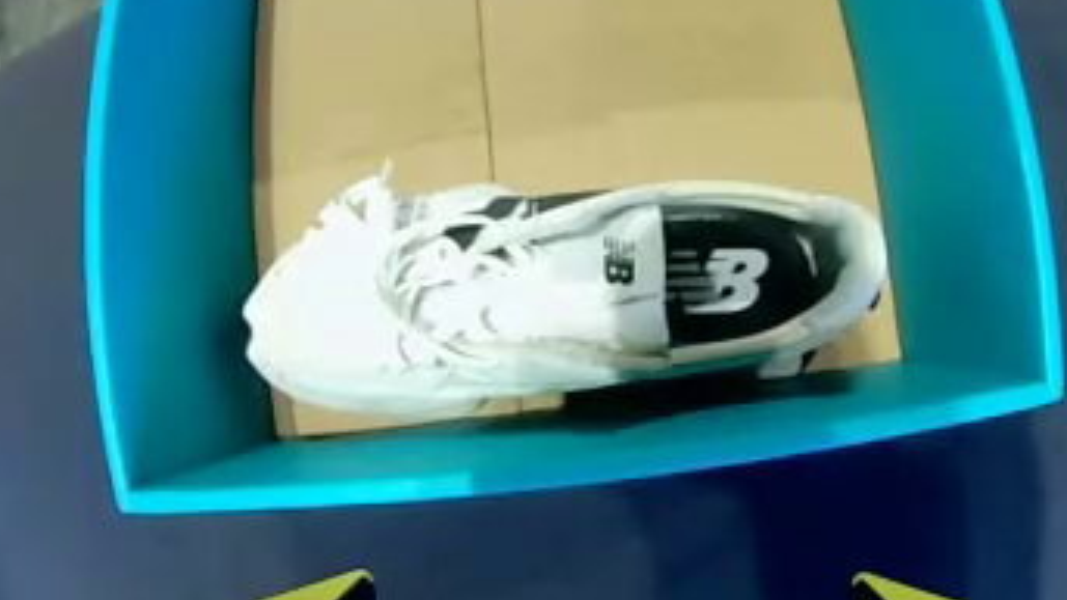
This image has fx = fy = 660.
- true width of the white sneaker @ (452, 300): 2.8 inches
